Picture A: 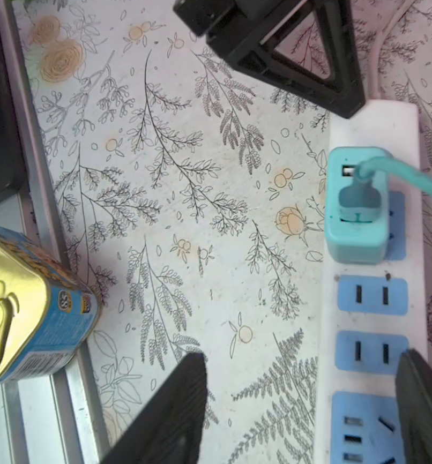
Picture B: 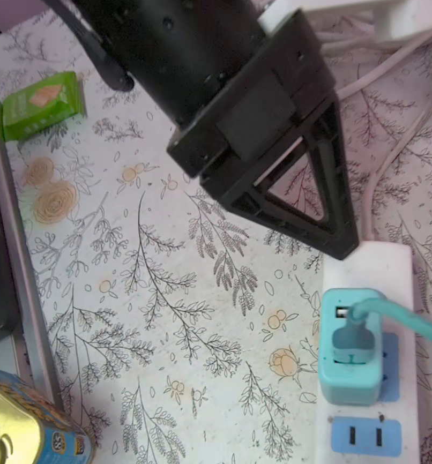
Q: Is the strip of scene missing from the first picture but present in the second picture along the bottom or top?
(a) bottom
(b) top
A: (b)
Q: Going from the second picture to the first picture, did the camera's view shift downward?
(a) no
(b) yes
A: (b)
